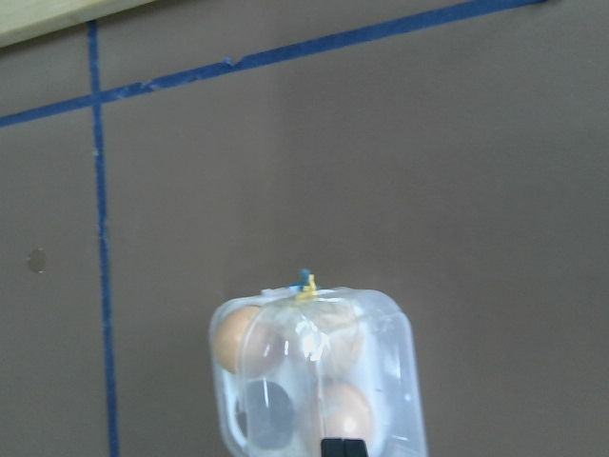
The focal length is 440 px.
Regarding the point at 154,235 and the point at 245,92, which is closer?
the point at 245,92

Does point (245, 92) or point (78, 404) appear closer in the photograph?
point (245, 92)

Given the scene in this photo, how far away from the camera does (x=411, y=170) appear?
28.0 cm

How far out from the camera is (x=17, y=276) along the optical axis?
0.40m

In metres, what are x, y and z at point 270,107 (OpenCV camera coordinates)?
(-0.025, -0.086, 0.314)

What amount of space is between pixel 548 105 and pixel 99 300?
35.6 centimetres

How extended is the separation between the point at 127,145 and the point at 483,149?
0.27 metres

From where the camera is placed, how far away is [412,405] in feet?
0.88

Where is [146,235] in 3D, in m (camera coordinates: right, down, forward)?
(-0.127, 0.007, 0.351)

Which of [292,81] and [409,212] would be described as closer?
[409,212]

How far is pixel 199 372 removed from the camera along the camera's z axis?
33.2cm

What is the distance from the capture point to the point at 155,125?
34.9cm

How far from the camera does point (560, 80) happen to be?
9.86 inches

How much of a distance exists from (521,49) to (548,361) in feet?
0.59

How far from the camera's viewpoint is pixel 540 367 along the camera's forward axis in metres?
0.25

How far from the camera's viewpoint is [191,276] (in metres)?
0.34

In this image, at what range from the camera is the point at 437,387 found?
272 millimetres

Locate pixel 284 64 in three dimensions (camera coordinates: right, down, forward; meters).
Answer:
(-0.015, -0.115, 0.311)

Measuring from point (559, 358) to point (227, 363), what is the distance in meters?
0.19

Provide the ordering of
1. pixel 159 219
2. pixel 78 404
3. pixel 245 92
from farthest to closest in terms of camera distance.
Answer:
pixel 78 404 > pixel 159 219 > pixel 245 92

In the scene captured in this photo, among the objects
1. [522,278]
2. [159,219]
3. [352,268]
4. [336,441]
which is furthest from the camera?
[159,219]

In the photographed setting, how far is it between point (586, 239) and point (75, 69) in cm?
40.7

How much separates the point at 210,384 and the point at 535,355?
0.723ft
